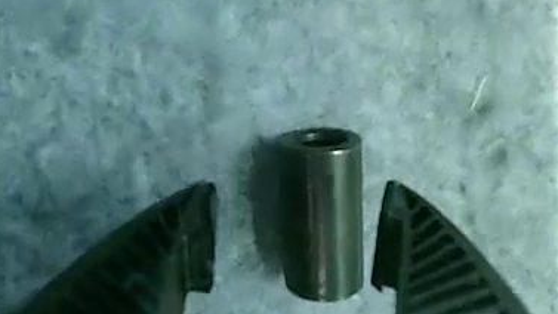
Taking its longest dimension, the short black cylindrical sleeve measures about 0.038 m.
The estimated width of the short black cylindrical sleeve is 0.018 m.
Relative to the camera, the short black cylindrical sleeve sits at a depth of 0.143 m.
